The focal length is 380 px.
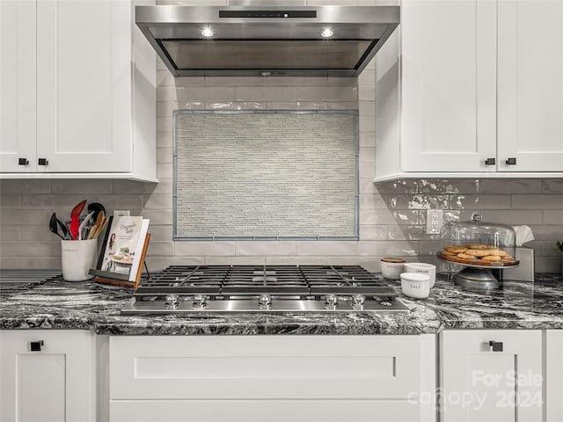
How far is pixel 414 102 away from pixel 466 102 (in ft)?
0.75

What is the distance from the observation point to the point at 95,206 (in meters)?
2.00

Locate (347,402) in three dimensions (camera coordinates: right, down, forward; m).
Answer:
(0.22, 0.65, 1.27)

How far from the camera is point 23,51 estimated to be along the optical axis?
1639 millimetres

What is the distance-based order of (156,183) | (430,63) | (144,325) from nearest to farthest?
1. (144,325)
2. (430,63)
3. (156,183)

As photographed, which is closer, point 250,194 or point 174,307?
point 174,307

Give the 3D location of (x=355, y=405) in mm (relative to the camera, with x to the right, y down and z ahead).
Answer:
(251, 659, 1272)

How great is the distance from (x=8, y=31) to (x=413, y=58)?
5.79 feet

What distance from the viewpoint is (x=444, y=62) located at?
1.63 m

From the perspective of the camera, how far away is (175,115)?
6.68 feet

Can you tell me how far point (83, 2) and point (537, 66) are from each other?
6.54 feet

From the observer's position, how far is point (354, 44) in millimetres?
1640

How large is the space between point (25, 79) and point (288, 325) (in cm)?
154

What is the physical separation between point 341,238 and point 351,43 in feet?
3.21

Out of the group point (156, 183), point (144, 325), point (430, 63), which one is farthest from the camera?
point (156, 183)

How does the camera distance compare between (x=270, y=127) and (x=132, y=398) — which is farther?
(x=270, y=127)

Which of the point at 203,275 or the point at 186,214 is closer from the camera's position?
the point at 203,275

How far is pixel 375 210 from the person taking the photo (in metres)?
2.06

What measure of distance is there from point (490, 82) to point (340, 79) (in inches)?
28.8

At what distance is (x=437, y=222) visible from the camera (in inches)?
80.5

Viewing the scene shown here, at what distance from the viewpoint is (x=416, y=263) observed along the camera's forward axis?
1.89 meters

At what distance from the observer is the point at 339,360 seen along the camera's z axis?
4.20 ft

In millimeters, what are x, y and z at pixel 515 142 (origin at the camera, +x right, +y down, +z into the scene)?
(1023, -299, 1648)
